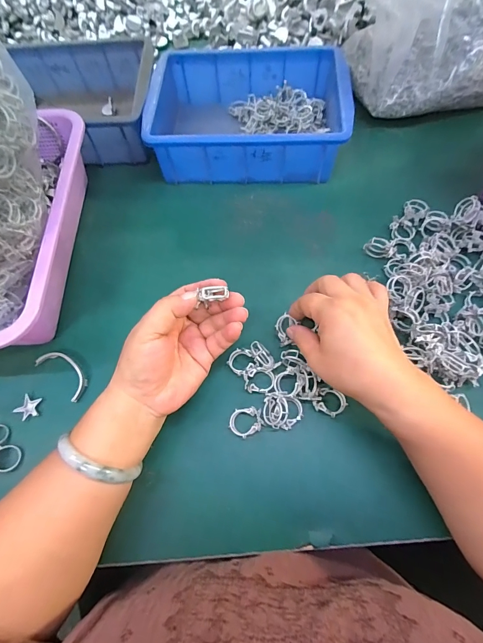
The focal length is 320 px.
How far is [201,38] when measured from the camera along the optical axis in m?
0.55

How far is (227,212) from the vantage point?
408mm

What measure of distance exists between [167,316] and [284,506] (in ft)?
0.61

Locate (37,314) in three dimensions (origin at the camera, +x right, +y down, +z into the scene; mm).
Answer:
(-175, -6, 275)

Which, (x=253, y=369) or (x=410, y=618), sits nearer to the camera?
(x=410, y=618)

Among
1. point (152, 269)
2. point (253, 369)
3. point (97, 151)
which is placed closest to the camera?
point (253, 369)

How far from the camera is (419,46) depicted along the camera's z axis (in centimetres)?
41.0

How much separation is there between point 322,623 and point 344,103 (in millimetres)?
474

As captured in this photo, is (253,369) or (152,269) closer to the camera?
(253,369)

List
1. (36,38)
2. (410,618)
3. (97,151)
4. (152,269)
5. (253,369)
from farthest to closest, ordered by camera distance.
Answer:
(36,38) → (97,151) → (152,269) → (253,369) → (410,618)

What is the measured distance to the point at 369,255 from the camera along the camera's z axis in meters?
0.37

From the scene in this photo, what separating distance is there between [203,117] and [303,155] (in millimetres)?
189

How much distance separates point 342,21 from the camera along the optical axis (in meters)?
0.47

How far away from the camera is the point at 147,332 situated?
0.783 ft

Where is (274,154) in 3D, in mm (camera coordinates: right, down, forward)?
(39, -199, 381)

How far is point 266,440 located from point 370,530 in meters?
0.11

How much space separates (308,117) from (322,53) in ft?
0.28

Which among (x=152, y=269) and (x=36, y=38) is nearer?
(x=152, y=269)

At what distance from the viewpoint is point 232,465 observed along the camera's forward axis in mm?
287

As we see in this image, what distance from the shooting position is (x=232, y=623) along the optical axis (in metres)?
0.18

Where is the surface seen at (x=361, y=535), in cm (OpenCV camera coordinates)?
(9.8, 17.5, 26.0)

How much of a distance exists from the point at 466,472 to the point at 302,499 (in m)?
0.12

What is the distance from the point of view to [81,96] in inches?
20.49
